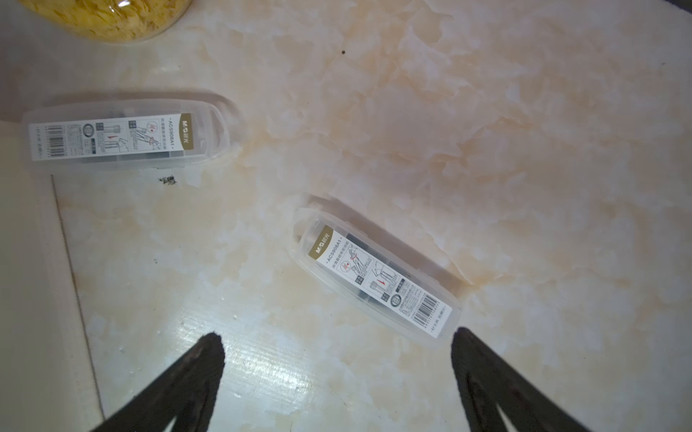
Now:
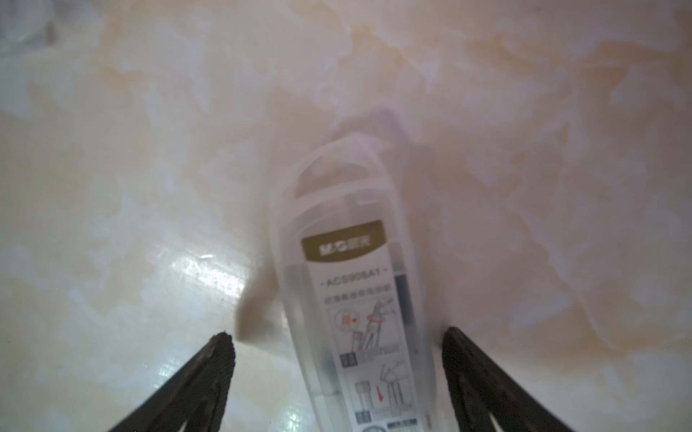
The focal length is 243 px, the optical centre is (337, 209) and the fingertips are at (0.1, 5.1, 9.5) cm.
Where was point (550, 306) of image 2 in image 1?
[439, 264]
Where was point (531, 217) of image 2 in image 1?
[422, 222]
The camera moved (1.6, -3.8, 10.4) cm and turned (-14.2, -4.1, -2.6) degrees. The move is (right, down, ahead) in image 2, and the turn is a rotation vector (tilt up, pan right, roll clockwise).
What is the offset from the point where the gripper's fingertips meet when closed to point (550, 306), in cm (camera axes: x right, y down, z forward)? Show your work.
In image 1: (439, 264)
Lens distortion: small
With the camera's turn undone = (439, 264) rotated by (14.2, 4.1, 2.6) degrees = (456, 209)
Parallax in y = 209 - 306 = -97 px
Pixels from centre = 209 - 209 = 0 px
Depth = (focal length × move down - pixels from centre × move ahead) / parallax = (243 × (-3.8) - 0 × 10.4) / (-97) = (-923.4 - 0) / (-97) = -923.4 / (-97) = 9.5 cm
Right of the camera ≈ 8.4 cm
Down from the camera ≈ 3.6 cm
From the fingertips = (right, down, depth) - fingertips = (8.4, 3.6, 9.5) - (0.1, 5.1, 9.5) = (8.3, -1.5, 0.0) cm
Is that point where the fingertips would close? no
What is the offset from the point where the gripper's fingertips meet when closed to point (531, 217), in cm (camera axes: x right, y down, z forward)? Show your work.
In image 1: (422, 222)
Lens distortion: small
With the camera's turn undone = (422, 222) rotated by (14.2, 4.1, 2.6) degrees = (444, 165)
Parallax in x = 444 - 531 = -87 px
Pixels from centre = 444 - 337 = 107 px
Depth = (focal length × move right - pixels from centre × move ahead) / parallax = (243 × 1.6 - 107 × 10.4) / (-87) = (388.8 - 1112.8) / (-87) = -724 / (-87) = 8.3 cm
Right of the camera = (x - centre x) × depth / focal length = (531 - 337) × 8.3 / 243 = 6.6 cm
Down from the camera = (y - centre y) × depth / focal length = (217 - 209) × 8.3 / 243 = 0.3 cm
From the fingertips = (right, down, depth) - fingertips = (6.6, 0.3, 8.3) - (0.1, 5.1, 9.5) = (6.5, -4.8, -1.2) cm
Is that point where the fingertips would close? no
